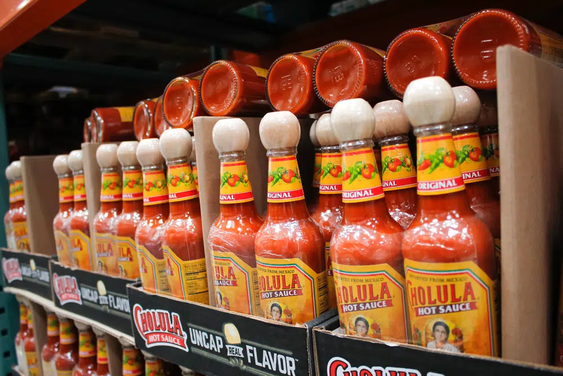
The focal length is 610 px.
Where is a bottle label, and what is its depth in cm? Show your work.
Position in the image: (452, 306)
Edges: (407, 259), (495, 355)
Apparent size = √((495 - 407)² + (355 - 259)²) = 130 px
Physical size ≈ 9.5 cm
Depth = focal length × physical size / apparent size = 610 × 9.5 / 130 = 44.6 cm
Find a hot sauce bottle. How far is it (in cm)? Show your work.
Position in the image: (445, 237)
Edges: (427, 79), (459, 352)
Apparent size = √((459 - 427)² + (352 - 79)²) = 275 px
Physical size ≈ 20.2 cm
Depth = focal length × physical size / apparent size = 610 × 20.2 / 275 = 44.8 cm
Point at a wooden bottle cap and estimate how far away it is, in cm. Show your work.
Position in the image: (429, 101)
Edges: (402, 108), (453, 94)
Apparent size = √((453 - 402)² + (108 - 94)²) = 53 px
Physical size ≈ 3.8 cm
Depth = focal length × physical size / apparent size = 610 × 3.8 / 53 = 43.7 cm
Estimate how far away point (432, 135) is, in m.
0.45
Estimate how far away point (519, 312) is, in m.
0.43
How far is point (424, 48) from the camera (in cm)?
54.7
